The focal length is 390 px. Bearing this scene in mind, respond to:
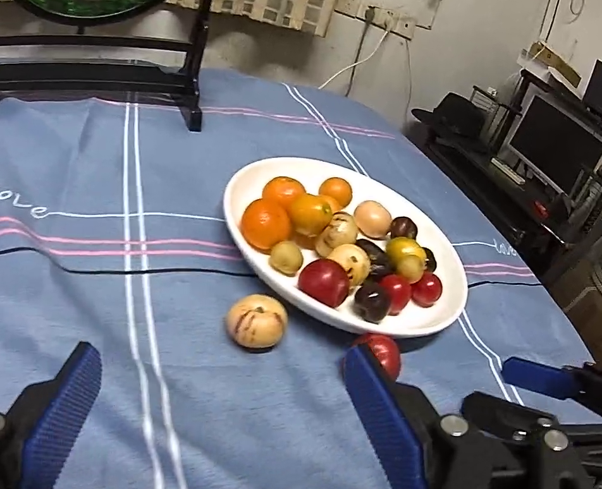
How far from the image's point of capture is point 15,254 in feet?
0.745

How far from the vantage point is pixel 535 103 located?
53.18 inches

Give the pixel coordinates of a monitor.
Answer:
(557,139)

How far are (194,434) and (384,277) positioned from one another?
203 mm

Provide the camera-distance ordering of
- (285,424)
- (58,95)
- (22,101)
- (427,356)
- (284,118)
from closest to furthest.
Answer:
1. (285,424)
2. (427,356)
3. (22,101)
4. (58,95)
5. (284,118)

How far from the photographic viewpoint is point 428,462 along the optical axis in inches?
2.80

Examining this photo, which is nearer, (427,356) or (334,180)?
(427,356)

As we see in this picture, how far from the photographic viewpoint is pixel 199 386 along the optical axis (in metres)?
0.227

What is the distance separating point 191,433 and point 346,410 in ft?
0.353

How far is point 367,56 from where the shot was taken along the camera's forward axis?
1260 millimetres

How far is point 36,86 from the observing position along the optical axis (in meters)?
0.412

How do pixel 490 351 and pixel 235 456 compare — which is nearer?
pixel 235 456

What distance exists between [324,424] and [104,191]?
27.9 cm

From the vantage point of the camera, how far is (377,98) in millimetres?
1379

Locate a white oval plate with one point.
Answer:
(424, 323)

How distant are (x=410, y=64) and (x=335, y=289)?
1.338 meters

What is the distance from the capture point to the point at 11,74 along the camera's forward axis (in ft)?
1.262

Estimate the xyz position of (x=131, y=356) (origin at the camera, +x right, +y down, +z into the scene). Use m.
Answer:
(-0.104, 0.071, 0.219)

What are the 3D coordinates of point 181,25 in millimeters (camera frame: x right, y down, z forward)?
(-328, -659, 989)
